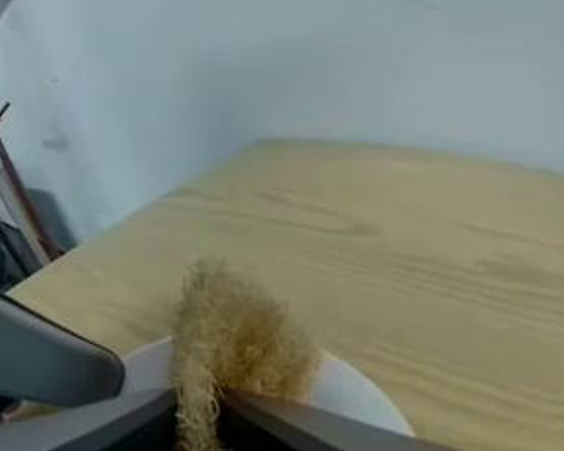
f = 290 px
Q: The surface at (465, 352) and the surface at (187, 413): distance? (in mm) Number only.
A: 142
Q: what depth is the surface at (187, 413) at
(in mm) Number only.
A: 82
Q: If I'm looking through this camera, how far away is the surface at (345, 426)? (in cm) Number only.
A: 7.3
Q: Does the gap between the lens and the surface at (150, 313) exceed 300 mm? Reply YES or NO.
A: NO
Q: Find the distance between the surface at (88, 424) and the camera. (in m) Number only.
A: 0.055
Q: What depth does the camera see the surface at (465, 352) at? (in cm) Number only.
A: 14.4
